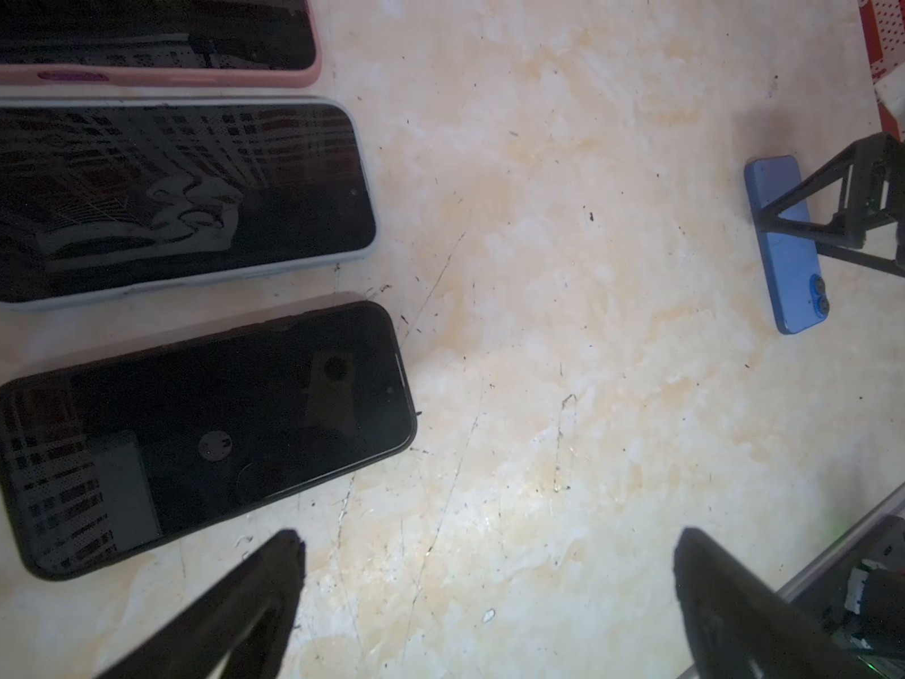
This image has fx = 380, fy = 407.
[request] Compared with the black phone at (146,444), does the pink cased phone at (150,43) have more room between it and the photo's top edge?
[reply] No
[request] The black phone at (146,444) gets reached by a sideways scan starting at the image centre if the scan goes which way, right or left?
[reply] Left
[request] If the black phone at (146,444) were pushed directly away from the centre of the photo, which way would it move in the image, right or left?
[reply] Left
[request] Going from the top of the image toward the bottom, which do you get to later: the pink cased phone at (150,43) or the black phone at (146,444)?
[reply] The black phone
[request] If you guide a person facing the camera toward the pink cased phone at (150,43) by clock directions, with 12 straight ahead, is it closer to 3 o'clock or 9 o'clock?
[reply] 3 o'clock
